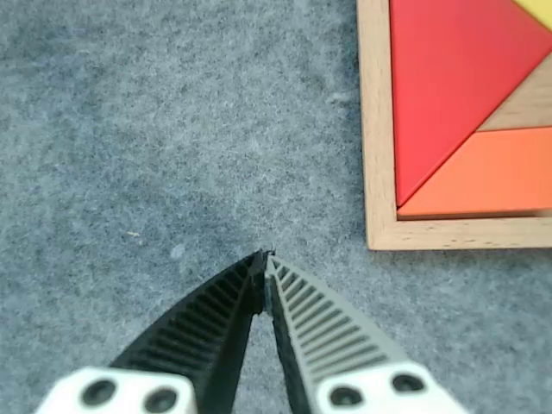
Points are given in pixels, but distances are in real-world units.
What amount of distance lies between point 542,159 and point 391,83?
5.3 centimetres

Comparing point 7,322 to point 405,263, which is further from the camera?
point 7,322

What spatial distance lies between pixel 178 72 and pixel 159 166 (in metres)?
0.036

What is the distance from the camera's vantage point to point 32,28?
155 mm

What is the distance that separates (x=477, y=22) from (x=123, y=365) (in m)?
0.136

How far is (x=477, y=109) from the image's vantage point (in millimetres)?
123

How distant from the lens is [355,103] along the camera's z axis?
13.8 cm

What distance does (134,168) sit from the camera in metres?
0.152

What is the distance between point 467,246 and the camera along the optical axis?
0.127 metres

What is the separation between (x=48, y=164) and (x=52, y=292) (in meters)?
0.052

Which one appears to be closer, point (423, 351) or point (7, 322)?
point (423, 351)

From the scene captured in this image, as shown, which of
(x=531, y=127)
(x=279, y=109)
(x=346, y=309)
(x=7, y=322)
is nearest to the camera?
(x=346, y=309)

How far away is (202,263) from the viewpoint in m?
0.150

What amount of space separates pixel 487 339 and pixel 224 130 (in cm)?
12.0

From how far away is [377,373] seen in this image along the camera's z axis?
7.6 cm

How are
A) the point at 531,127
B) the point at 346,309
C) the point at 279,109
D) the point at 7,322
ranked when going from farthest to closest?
1. the point at 7,322
2. the point at 279,109
3. the point at 531,127
4. the point at 346,309

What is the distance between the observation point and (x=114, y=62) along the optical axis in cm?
15.1

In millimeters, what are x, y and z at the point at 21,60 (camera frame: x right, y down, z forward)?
(-102, -59, 156)

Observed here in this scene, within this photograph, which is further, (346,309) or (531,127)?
(531,127)

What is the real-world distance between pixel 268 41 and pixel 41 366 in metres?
0.160

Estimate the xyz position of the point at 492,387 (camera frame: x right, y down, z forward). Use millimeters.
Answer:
(76, 63, 137)

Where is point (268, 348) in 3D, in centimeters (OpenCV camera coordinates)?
(-0.3, 5.4, 14.9)

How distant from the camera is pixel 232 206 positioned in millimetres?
147
